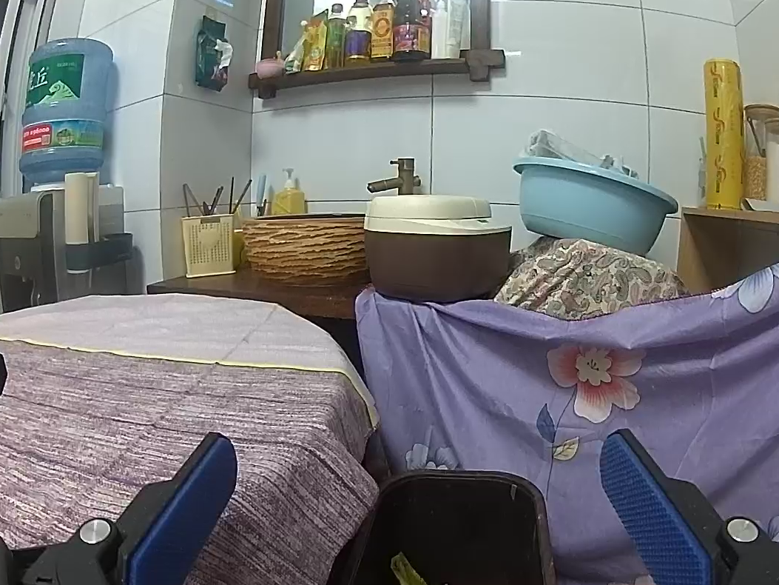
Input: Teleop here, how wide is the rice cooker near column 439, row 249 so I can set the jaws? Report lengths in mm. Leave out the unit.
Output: 184
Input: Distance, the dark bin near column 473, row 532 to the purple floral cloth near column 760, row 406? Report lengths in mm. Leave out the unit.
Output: 408
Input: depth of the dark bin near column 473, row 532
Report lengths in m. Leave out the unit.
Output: 0.576
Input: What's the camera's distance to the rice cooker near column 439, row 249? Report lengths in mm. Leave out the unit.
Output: 763
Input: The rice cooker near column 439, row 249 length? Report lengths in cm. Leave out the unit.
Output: 26.7
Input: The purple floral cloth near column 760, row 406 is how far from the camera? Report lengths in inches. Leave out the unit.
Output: 15.1
